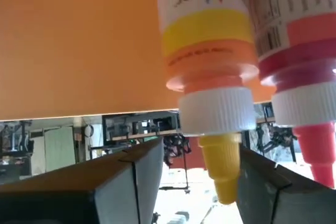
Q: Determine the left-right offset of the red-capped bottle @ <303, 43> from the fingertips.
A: I'd say 3.8 cm right.
